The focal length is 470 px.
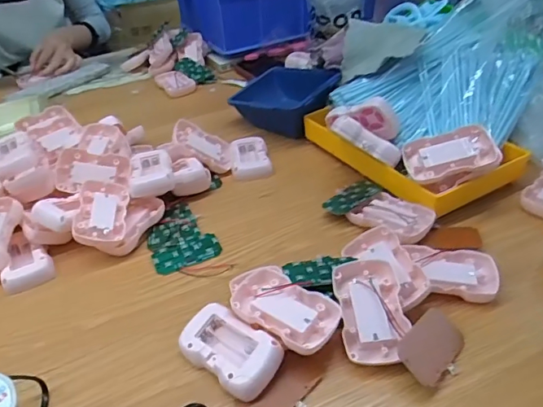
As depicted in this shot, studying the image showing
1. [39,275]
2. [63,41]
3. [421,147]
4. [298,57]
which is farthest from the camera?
[63,41]

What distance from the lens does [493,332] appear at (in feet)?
1.34

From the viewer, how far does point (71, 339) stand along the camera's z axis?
0.42m

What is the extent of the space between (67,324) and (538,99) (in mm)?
591

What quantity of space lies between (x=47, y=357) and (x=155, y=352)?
0.10 meters

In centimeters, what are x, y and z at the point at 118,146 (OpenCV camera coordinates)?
(-19.8, -7.3, 59.2)

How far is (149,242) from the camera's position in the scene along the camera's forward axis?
52.1 cm

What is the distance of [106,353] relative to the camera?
1.348 ft

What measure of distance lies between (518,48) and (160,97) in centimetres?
56.6

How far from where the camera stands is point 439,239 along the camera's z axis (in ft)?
1.70

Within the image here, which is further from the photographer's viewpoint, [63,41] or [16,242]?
[63,41]

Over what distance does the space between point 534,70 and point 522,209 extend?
193mm

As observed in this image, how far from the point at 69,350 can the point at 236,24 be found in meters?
0.67

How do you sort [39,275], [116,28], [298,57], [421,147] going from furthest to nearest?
[116,28] > [298,57] > [421,147] > [39,275]

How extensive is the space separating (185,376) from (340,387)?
12.7 cm

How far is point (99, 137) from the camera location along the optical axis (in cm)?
59.2

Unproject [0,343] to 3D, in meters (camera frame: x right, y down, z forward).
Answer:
(-0.249, 0.128, 0.414)

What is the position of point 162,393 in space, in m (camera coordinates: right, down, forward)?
(-0.090, 0.156, 0.378)

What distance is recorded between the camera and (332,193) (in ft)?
1.83

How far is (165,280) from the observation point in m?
0.48

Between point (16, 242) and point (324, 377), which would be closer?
point (324, 377)

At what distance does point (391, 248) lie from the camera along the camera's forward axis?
451mm

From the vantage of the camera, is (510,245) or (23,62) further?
(23,62)
